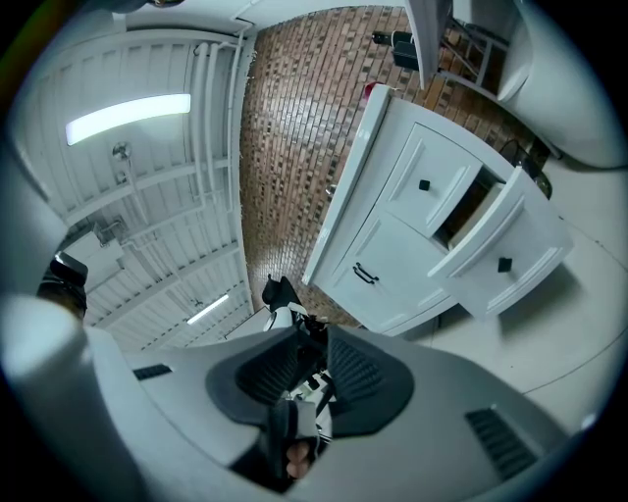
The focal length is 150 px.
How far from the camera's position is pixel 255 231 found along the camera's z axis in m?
2.11

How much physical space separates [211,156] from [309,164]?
1.40 meters

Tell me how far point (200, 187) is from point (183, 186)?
0.28 meters

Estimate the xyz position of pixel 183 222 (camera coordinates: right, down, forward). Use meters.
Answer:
(-1.900, -0.409, 1.730)

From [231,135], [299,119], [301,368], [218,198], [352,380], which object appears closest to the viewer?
[352,380]

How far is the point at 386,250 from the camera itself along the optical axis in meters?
0.55

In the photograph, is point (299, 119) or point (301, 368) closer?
point (301, 368)

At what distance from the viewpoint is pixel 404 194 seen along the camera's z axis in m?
0.41

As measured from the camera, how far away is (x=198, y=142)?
1266mm

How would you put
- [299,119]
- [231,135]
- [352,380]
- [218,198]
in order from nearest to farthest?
[352,380] → [299,119] → [231,135] → [218,198]

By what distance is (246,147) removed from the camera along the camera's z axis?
1482mm

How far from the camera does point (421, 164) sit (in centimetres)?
34.0

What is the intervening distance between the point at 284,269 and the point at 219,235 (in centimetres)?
148.9

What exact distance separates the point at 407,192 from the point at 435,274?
27.1cm

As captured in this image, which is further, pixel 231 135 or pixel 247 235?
pixel 247 235

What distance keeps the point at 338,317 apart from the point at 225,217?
2408 millimetres

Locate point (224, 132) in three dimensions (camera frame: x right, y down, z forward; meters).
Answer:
(-1.200, -1.578, 1.503)

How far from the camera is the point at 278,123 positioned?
1.09 meters

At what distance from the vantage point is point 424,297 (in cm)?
51.4

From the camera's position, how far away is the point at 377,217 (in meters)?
0.51

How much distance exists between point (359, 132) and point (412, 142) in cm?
15.9

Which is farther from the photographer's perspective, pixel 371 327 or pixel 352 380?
pixel 371 327

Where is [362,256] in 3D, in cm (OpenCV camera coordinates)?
(21.4, 2.7, 63.1)
